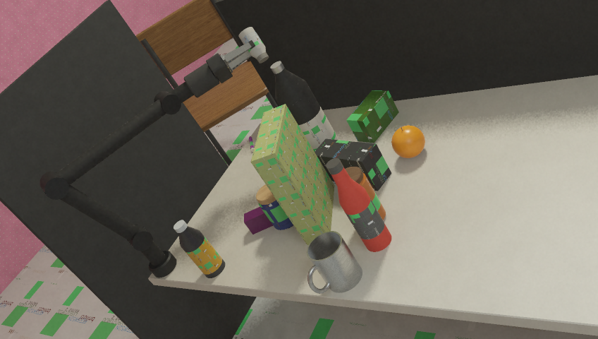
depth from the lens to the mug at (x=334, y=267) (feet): 4.1
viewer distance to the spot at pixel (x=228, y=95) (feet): 9.5
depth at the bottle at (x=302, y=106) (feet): 5.1
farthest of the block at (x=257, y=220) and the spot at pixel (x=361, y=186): block at (x=257, y=220)
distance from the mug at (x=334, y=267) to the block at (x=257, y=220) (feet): 1.2
